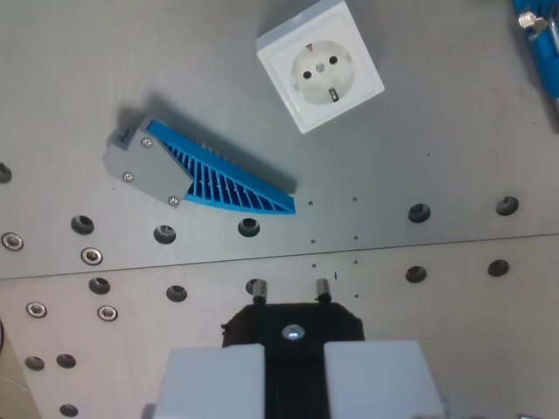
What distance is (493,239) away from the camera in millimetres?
450

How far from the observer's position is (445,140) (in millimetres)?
407

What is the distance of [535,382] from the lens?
527mm

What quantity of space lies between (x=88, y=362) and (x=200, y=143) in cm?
24.9

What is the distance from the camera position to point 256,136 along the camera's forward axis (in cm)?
40.1

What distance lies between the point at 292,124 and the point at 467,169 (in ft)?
0.470

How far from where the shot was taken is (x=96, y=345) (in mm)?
494

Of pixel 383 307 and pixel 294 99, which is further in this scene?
pixel 383 307

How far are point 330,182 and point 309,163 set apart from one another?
0.023m

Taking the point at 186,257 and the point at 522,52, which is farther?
the point at 186,257

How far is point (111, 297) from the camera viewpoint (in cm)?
46.8

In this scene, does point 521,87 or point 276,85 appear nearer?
point 276,85

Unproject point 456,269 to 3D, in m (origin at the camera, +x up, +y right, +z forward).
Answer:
(-0.042, 0.152, 0.462)

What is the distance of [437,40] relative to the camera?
372 mm

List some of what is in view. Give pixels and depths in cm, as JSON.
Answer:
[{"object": "metal plate", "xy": [437, 122], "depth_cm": 40.0}]

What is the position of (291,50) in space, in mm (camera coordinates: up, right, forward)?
(104, 6, 324)

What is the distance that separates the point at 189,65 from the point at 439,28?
0.176 meters

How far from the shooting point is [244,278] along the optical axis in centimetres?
46.1
